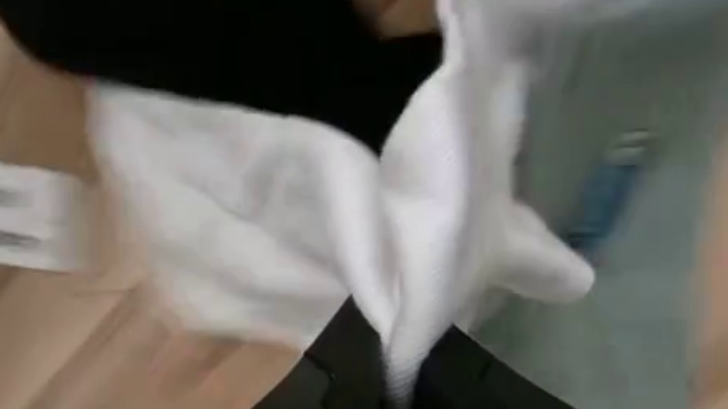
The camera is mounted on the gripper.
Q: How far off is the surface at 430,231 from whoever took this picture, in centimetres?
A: 8.9 centimetres
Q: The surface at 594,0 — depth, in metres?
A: 0.157 metres
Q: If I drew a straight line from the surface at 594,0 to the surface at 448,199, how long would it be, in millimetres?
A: 103 millimetres
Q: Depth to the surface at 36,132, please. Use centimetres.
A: 16.1 centimetres
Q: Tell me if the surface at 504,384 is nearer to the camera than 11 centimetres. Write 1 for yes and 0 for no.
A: 1
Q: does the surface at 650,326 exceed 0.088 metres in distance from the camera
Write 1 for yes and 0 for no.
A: 1
